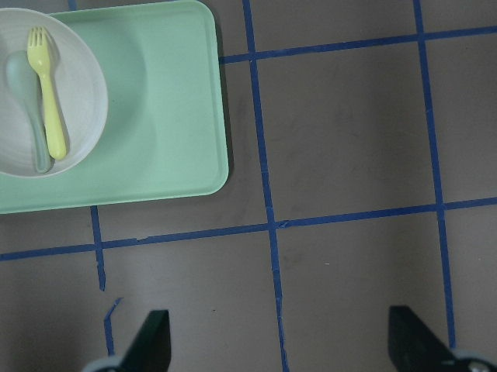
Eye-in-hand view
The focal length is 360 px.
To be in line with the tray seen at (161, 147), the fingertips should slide 13.9 centimetres left.
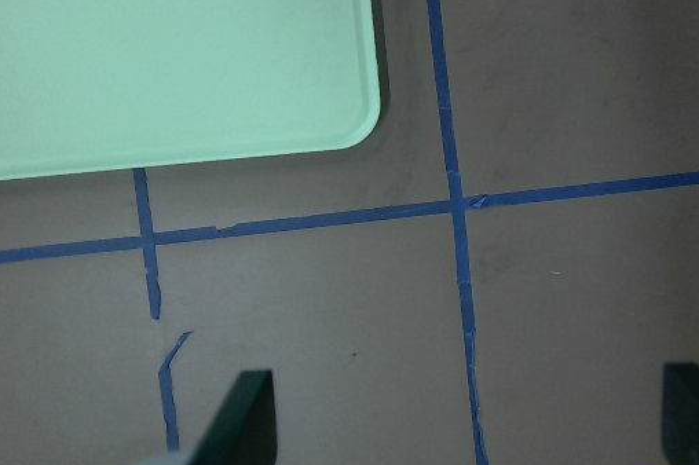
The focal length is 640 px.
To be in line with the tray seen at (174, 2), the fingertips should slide 20.3 centimetres left.
